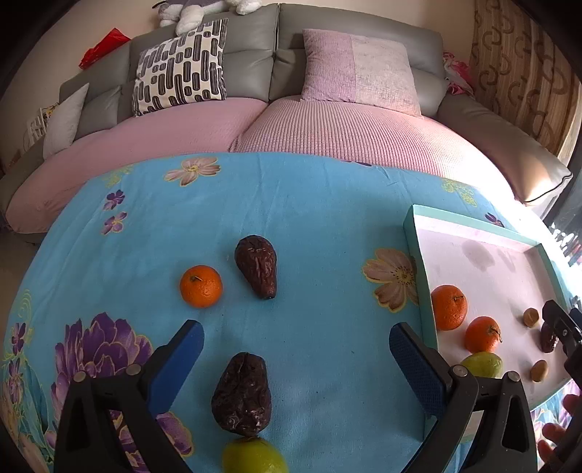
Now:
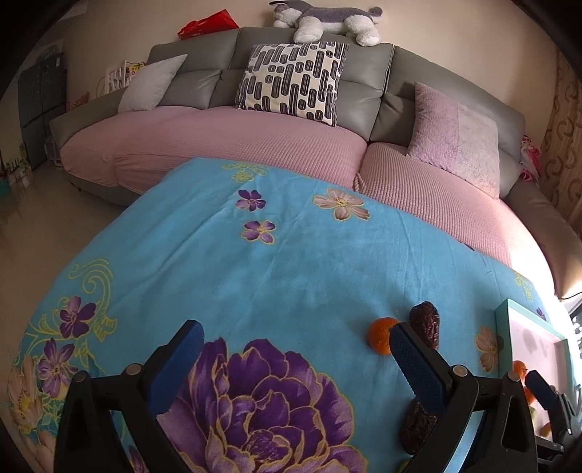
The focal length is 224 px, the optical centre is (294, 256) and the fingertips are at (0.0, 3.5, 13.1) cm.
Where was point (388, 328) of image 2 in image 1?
[190, 278]
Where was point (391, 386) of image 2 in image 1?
[215, 343]
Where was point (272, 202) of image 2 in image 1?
[130, 193]
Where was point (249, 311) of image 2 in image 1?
[99, 293]
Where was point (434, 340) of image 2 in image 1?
[263, 280]
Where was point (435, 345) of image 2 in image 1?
[266, 286]
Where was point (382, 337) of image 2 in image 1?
[190, 289]
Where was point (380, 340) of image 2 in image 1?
[189, 293]
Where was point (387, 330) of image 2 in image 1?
[189, 280]
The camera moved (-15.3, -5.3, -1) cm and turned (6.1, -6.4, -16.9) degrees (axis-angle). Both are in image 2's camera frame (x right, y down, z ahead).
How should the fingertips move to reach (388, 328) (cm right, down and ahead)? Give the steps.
In image 1: (190, 278)
Lens distortion: too large to triangulate
Depth by eye ≈ 18.0 cm
Right of the camera ≈ 8.3 cm
Down from the camera ≈ 6.4 cm
Offset = (right, down, depth) - fingertips = (8.3, 6.4, 18.0) - (0.0, 3.5, 13.1) = (8.3, 2.9, 4.9) cm
Is that point where the fingertips would close? no
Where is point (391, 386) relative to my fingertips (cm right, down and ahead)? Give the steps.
In image 1: (215, 343)
Lens distortion: too large to triangulate
Depth by eye ≈ 16.2 cm
Right of the camera ≈ 8.7 cm
Down from the camera ≈ 11.6 cm
Offset = (right, down, depth) - fingertips = (8.7, 11.6, 16.2) - (0.0, 3.5, 13.1) = (8.7, 8.1, 3.1) cm
Is that point where the fingertips would close? no
